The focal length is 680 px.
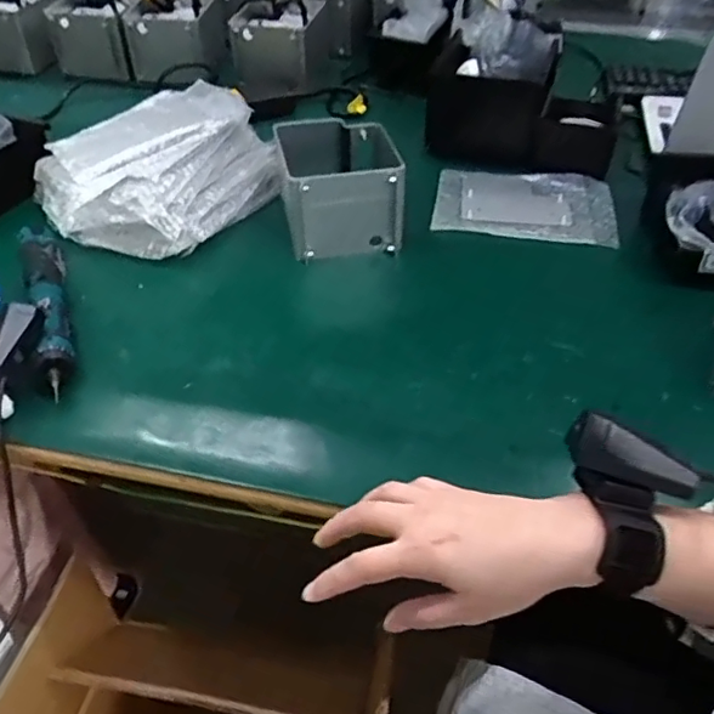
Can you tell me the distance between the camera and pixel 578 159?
3.350 feet

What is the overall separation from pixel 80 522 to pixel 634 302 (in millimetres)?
924

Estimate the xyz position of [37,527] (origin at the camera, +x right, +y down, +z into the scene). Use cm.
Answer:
(-44.2, 23.6, 94.0)

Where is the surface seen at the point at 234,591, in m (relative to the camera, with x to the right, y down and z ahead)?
(-0.215, 0.414, 1.200)

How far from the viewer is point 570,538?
0.378 m

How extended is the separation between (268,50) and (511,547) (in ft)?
3.272

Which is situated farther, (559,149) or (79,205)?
(559,149)

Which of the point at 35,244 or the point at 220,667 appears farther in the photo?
the point at 220,667

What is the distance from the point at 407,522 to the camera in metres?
0.410

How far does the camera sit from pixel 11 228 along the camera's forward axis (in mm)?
809

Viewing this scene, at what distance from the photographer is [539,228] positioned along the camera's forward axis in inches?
32.76

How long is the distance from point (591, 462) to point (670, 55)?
142.8cm

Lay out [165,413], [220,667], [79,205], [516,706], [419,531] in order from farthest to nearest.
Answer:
[220,667] > [79,205] > [165,413] > [516,706] > [419,531]

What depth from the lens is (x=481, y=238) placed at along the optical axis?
830 mm

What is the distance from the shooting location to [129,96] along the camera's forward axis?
3.811 feet

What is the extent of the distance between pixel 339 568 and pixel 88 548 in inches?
34.86

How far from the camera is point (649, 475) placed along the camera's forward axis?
0.382 m

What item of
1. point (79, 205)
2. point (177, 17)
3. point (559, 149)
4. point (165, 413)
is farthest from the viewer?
point (177, 17)

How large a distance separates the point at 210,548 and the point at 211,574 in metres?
0.053

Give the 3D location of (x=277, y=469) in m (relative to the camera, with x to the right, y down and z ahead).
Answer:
(-0.073, 0.103, 0.622)

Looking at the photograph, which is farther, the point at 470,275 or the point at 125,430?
the point at 470,275

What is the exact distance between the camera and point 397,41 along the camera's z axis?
117.8cm

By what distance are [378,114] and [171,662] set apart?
848 millimetres
